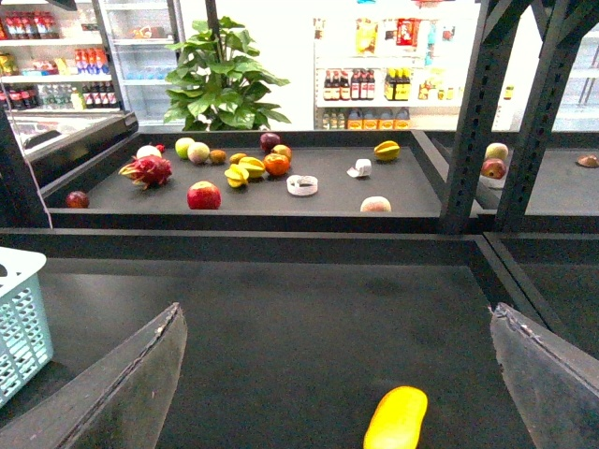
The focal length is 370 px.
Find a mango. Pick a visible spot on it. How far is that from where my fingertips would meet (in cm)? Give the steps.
Where the fingertips would meet: at (329, 312), depth: about 10.0 cm
Mango: at (398, 419), depth: about 47.7 cm
Forward = object depth - fingertip depth = 47.7 - 10.0 = 37.7 cm
Right of the fingertips: about 11.9 cm
Down from the fingertips: about 22.4 cm
Straight-line distance = sqrt(forward^2 + right^2 + down^2) = sqrt(37.7^2 + 11.9^2 + 22.4^2) = 45.4 cm
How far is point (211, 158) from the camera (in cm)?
136.8
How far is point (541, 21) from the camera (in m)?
0.692
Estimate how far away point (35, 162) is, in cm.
104.4
